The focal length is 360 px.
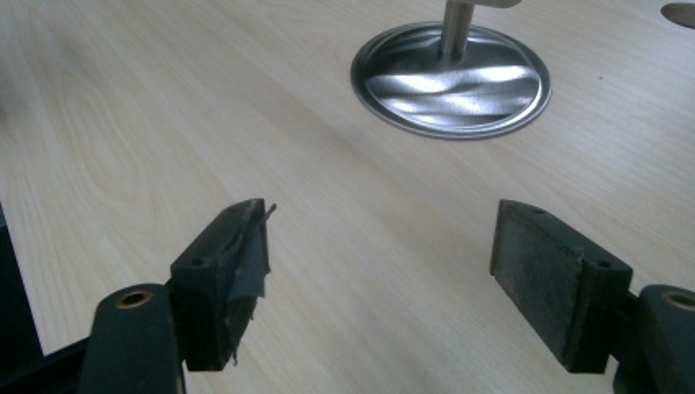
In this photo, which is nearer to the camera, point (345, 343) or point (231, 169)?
point (345, 343)

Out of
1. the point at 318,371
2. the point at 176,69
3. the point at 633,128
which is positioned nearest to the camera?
the point at 318,371

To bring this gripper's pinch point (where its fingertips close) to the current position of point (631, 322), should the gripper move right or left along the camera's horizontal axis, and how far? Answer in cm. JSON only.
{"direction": "right", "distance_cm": 4.2}

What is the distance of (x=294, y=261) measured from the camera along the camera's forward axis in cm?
18.4

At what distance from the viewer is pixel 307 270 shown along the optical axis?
0.181 m

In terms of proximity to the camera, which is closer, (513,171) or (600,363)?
(600,363)

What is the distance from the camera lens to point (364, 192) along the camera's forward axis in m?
0.208

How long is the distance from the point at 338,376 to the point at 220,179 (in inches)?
5.22

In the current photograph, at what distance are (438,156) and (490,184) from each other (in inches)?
1.39

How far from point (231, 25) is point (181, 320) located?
1.067ft

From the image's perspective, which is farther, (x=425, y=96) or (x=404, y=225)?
(x=425, y=96)

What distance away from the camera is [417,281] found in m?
0.175

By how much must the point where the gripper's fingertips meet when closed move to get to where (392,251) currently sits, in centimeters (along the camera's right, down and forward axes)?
(1.5, 2.2, 7.3)

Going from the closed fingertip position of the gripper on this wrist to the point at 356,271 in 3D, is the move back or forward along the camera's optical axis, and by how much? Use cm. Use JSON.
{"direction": "forward", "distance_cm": 6.7}

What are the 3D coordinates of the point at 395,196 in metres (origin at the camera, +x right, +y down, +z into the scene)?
(0.028, 0.000, 0.206)

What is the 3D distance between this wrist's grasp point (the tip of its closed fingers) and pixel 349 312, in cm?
7.4

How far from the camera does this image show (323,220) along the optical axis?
198mm

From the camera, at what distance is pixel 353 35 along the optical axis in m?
0.307

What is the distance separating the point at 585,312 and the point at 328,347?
11.5cm

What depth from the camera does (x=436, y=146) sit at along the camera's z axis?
0.744 ft

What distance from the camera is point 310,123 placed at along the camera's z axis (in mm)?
245

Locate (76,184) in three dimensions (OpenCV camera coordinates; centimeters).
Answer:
(-17.0, -0.8, 22.2)

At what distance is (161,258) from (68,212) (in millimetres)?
74

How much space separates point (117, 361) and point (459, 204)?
0.589ft

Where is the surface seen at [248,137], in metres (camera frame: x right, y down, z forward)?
(-0.066, -0.040, 0.240)

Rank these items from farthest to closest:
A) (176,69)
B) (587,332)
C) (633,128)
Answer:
(176,69), (633,128), (587,332)

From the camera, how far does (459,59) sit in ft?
0.862
